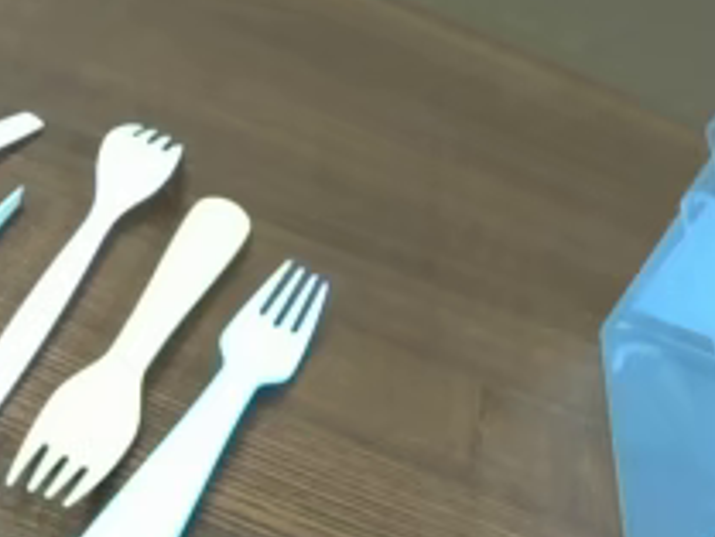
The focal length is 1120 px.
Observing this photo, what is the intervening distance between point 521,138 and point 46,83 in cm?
24.1

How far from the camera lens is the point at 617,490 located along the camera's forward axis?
392mm

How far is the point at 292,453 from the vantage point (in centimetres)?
34.1

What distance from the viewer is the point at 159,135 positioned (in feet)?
1.389

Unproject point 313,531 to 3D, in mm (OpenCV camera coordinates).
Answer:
(-14, 74, 322)

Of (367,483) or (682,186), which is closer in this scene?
(367,483)

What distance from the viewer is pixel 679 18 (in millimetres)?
616

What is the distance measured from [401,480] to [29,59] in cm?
22.6

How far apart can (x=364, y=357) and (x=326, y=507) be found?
0.070 m

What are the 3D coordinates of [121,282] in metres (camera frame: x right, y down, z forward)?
(-0.079, 0.005, 0.364)

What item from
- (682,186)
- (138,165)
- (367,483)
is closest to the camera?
(367,483)

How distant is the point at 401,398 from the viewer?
381mm

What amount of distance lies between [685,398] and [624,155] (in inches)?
9.66

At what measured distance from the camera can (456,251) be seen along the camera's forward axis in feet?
1.513

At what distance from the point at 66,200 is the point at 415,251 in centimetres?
14.2

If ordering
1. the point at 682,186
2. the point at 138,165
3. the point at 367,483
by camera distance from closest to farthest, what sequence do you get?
the point at 367,483 → the point at 138,165 → the point at 682,186

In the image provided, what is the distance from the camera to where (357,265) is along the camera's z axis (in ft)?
1.394

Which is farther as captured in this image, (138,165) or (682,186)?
(682,186)

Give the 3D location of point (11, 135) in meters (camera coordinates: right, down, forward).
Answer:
(-0.127, -0.049, 0.393)

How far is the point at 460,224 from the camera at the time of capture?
478 mm

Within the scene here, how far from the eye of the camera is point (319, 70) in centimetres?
52.8

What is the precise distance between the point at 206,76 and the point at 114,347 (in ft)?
0.603
